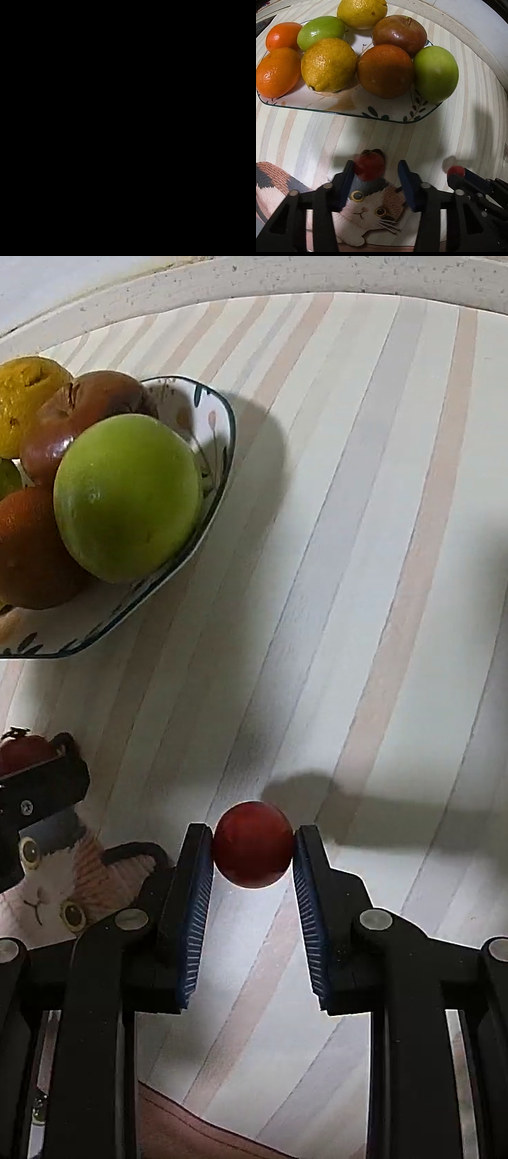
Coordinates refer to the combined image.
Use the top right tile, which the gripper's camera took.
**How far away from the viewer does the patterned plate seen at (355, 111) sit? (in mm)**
Looks like 110 mm.

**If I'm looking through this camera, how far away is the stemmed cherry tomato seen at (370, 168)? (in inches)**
Maybe 4.2 in.

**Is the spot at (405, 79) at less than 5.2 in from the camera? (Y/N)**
Y.

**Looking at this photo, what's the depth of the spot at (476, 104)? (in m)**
Somewhere near 0.179 m.

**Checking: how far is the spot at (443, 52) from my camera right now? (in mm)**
I'd estimate 88 mm.

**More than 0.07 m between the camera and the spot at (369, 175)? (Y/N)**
Y.

